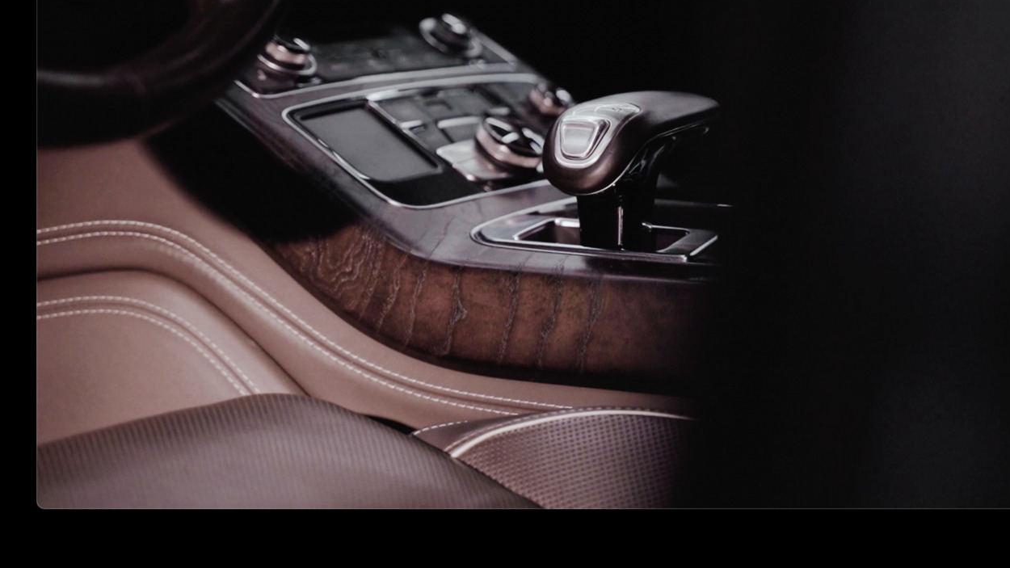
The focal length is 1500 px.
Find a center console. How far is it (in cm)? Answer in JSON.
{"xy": [487, 201], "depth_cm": 136.8}
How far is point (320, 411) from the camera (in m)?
1.239
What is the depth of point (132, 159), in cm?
121.9
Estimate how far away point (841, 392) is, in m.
1.242
